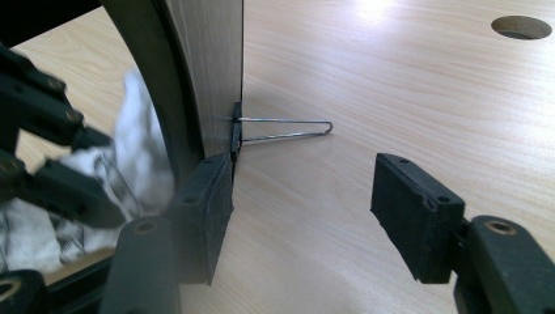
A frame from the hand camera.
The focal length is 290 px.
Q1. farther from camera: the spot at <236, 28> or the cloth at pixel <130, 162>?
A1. The spot at <236, 28>.

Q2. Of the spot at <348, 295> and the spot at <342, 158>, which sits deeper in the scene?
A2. The spot at <342, 158>.

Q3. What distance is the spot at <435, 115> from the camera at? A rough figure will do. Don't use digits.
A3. Nine inches.

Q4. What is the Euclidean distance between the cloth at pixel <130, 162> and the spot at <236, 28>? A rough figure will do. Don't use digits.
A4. Five inches.

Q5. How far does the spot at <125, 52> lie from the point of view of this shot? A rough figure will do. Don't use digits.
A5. Fourteen inches.

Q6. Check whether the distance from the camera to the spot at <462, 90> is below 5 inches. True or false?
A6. False.

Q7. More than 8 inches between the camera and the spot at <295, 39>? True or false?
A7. True.

